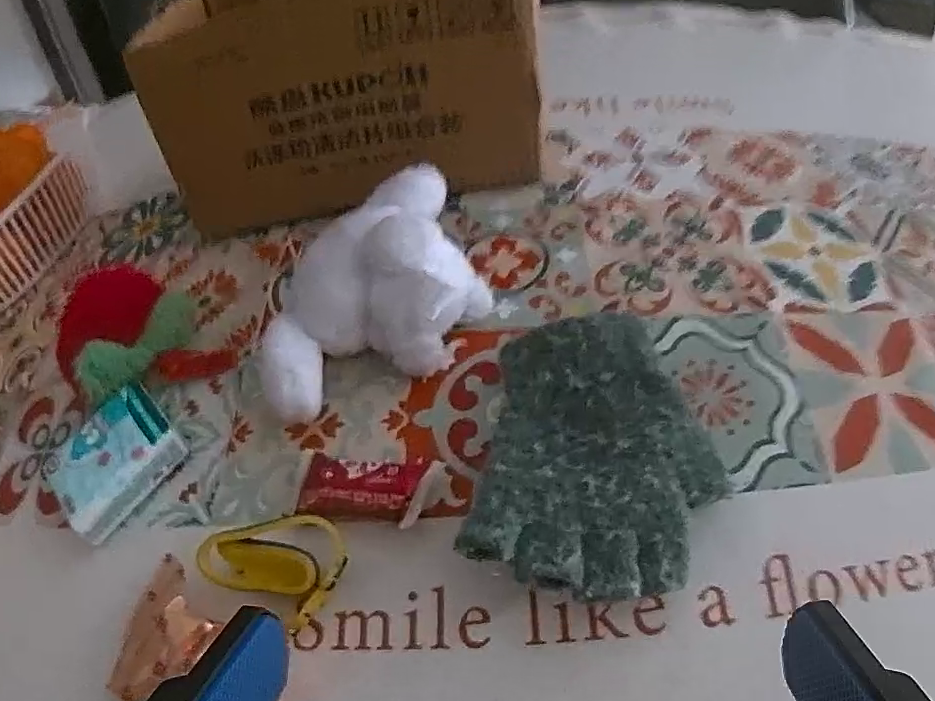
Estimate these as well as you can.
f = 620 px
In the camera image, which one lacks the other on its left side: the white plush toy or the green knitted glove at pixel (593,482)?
the white plush toy
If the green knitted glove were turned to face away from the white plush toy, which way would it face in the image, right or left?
right
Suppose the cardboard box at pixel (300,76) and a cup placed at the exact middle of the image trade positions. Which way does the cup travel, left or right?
left
